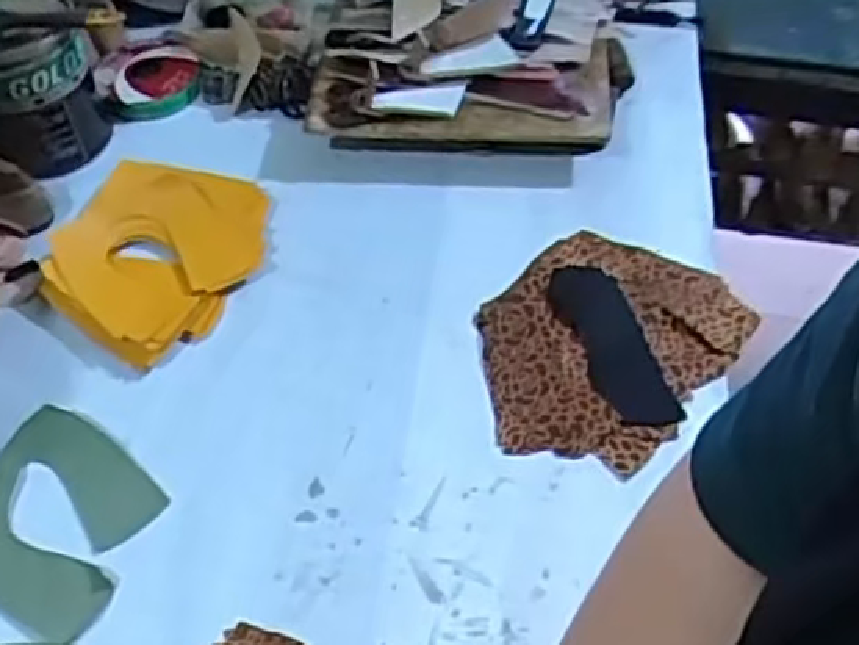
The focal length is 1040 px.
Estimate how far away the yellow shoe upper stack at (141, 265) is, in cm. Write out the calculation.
Endpoints: (252, 182), (117, 357)
Actual span ≈ 17.5 cm
Span in the image = √((252 − 117)² + (357 − 182)²) = 221 px
Distance = focal length × actual span ÷ span in the image = 1040 × 17.5 ÷ 221 = 82.4 cm
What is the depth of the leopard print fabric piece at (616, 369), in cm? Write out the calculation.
Endpoints: (665, 257), (506, 455)
Actual span ≈ 18.6 cm
Span in the image = √((665 − 506)² + (455 − 257)²) = 254 px
Distance = focal length × actual span ÷ span in the image = 1040 × 18.6 ÷ 254 = 76.2 cm
